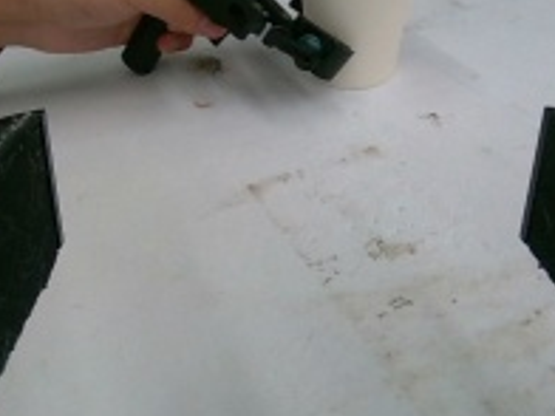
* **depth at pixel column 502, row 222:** 28 centimeters.
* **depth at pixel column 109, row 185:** 32 centimeters.
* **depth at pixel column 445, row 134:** 34 centimeters.
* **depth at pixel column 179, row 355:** 23 centimeters.
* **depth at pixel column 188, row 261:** 27 centimeters.
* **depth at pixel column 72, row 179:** 32 centimeters.
